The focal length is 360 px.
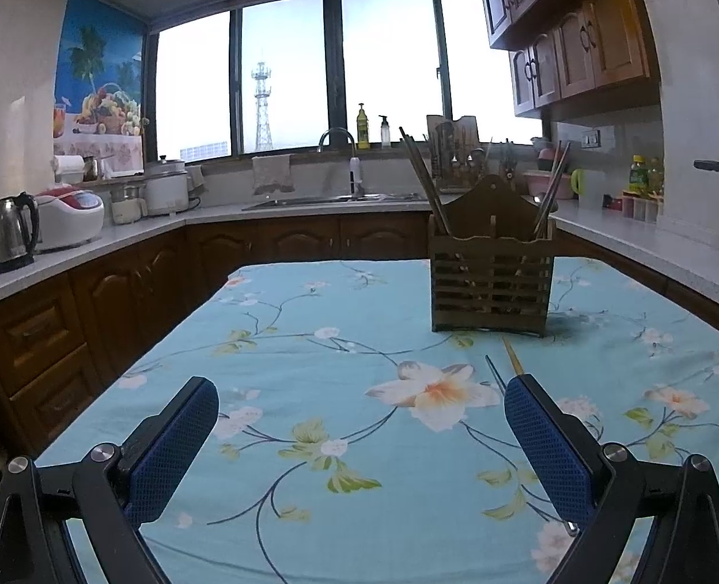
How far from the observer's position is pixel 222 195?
1.980 m

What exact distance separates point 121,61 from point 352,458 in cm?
256.7

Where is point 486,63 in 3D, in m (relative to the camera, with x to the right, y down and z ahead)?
(0.774, -1.377, 1.730)

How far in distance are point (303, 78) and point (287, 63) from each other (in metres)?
0.158

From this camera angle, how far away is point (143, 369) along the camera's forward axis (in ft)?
1.119

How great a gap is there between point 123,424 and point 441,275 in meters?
0.367

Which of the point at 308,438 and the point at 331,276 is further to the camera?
the point at 331,276

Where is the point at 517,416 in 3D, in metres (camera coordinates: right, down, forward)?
(0.048, 0.038, 0.096)

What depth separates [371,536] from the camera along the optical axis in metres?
0.169

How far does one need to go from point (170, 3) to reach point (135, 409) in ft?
8.650

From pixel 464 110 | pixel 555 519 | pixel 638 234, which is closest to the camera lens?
pixel 555 519

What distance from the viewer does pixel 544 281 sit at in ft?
1.199

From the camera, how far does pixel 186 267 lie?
1477 millimetres

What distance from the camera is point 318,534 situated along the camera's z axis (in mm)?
171

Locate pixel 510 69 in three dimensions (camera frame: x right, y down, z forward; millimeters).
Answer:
(892, -1300, 1659)

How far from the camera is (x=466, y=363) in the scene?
0.347m

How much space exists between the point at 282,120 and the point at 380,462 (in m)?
2.110

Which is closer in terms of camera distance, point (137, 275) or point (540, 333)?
point (540, 333)

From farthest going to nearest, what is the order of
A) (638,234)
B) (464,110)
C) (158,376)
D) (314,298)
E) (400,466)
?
(464,110) → (638,234) → (314,298) → (158,376) → (400,466)

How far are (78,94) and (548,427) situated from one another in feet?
7.489

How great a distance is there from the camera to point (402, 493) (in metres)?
0.200

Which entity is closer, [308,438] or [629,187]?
[308,438]

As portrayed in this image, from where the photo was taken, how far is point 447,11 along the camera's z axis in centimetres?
165.1
